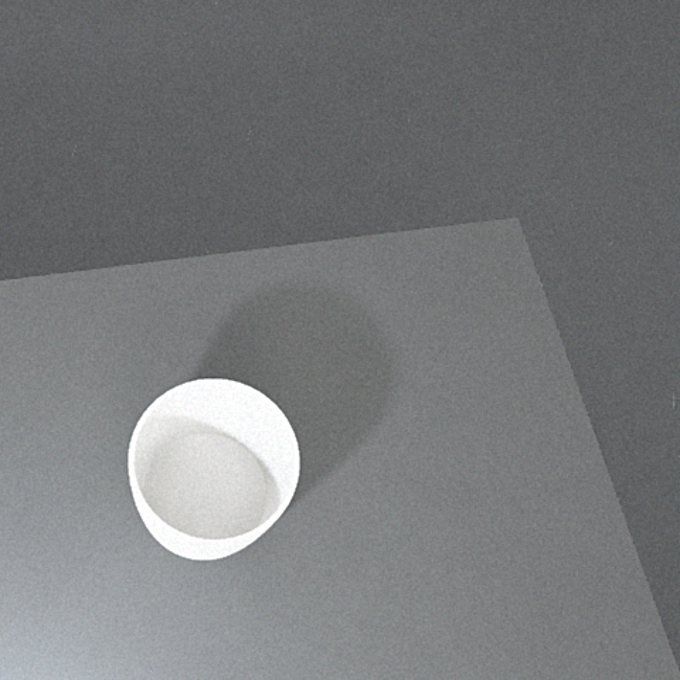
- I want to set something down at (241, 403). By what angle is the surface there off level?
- 88°
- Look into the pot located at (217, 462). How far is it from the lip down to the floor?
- 132 millimetres
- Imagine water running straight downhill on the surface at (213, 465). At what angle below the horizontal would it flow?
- 0°
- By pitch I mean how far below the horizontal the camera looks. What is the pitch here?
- 64°
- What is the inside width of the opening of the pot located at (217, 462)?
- 146 millimetres
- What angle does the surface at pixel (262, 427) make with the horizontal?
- 87°
